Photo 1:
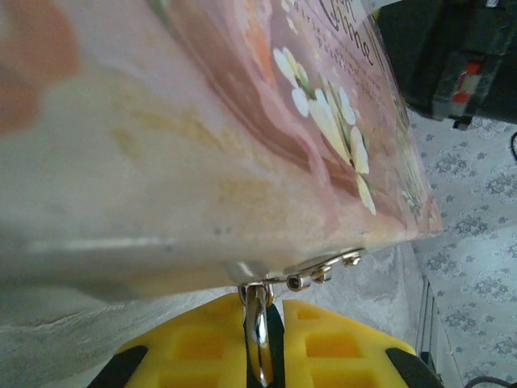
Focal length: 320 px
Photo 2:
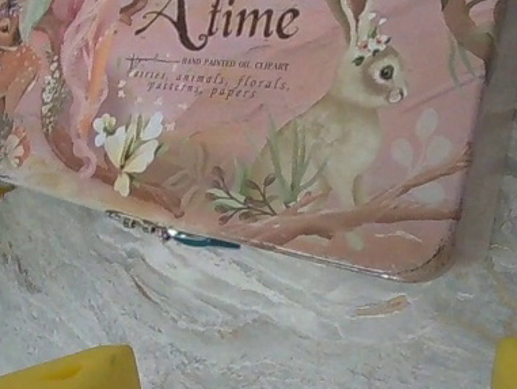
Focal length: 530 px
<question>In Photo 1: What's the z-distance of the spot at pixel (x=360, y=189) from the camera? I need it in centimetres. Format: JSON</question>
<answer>{"estimate_cm": 7.5}</answer>
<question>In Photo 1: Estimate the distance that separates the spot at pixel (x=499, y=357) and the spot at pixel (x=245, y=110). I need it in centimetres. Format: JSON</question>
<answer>{"estimate_cm": 74.3}</answer>
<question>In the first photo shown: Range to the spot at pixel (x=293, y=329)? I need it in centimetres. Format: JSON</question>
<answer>{"estimate_cm": 6.9}</answer>
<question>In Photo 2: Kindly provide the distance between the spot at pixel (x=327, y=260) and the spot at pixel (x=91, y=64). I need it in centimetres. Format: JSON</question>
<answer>{"estimate_cm": 13.2}</answer>
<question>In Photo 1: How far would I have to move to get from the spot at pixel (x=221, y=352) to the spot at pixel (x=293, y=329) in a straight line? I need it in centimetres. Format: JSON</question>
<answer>{"estimate_cm": 1.6}</answer>
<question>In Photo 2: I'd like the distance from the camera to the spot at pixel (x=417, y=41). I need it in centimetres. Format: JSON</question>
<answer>{"estimate_cm": 14.8}</answer>
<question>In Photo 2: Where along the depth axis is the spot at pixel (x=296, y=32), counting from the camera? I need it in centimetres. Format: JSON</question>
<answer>{"estimate_cm": 17.0}</answer>
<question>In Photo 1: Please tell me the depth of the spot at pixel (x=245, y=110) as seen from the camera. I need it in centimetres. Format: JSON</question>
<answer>{"estimate_cm": 5.0}</answer>
